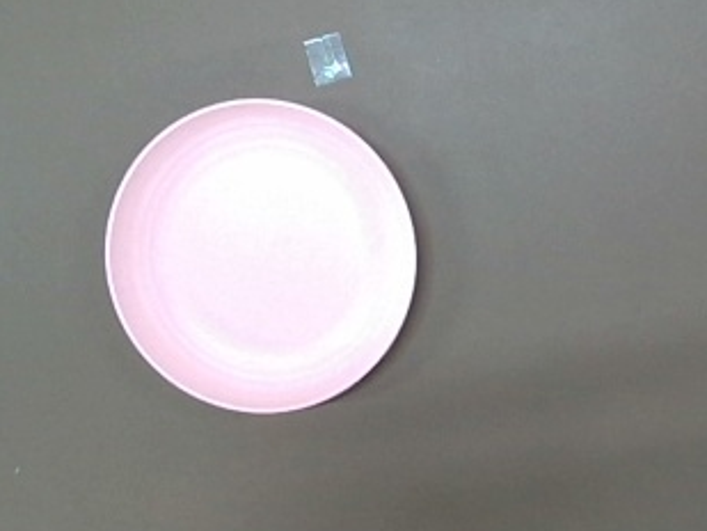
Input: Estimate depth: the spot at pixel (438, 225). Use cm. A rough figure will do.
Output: 57 cm.
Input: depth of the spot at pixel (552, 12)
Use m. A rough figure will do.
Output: 0.55 m.
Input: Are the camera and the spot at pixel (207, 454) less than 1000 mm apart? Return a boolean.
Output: True
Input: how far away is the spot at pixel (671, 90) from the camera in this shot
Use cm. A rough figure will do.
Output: 54 cm.
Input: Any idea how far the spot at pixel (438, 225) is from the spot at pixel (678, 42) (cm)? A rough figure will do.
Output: 19 cm.
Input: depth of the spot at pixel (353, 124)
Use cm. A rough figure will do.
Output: 57 cm.
